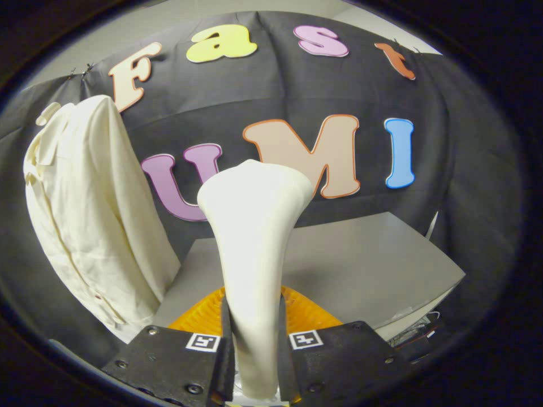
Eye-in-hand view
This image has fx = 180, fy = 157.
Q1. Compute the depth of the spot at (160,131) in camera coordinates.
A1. The spot at (160,131) sits about 0.446 meters away.

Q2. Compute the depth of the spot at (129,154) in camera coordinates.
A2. The spot at (129,154) sits about 0.207 meters away.

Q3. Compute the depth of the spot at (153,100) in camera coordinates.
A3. The spot at (153,100) sits about 0.401 meters away.

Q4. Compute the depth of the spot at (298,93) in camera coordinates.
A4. The spot at (298,93) sits about 0.429 meters away.

